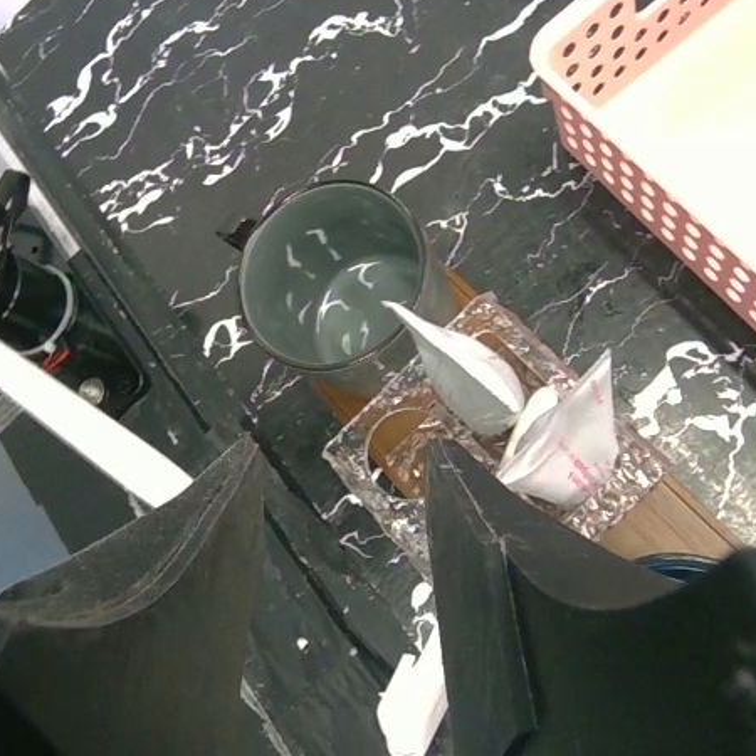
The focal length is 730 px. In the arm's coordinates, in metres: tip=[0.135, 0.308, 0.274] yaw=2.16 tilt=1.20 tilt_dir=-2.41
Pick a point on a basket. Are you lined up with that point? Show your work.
Basket: at (751, 93)
Where the gripper would land if it went straight down: (498, 532)
Error right in the image ~ 0.153 m
Error up in the image ~ 0.227 m
Image right, in the arm's axes = (cos(yaw), sin(yaw)) = (cos(2.16), sin(2.16)) = (-0.556, 0.831)
Image up, in the arm's axes = (-sin(yaw), cos(yaw)) = (-0.831, -0.556)
Move = error right * image right + error up * image up = 0.153 * (-0.556, 0.831) + 0.227 * (-0.831, -0.556) = (-0.274, 0.001) m
Goal = tip + move = (0.135, 0.308) + (-0.274, 0.001) = (-0.139, 0.309) m
Length of the move = sqrt((-0.274)**2 + 0.001**2) = 0.274 m
Lined up (within 0.02 m)? 0.274 >= 0.02, so no
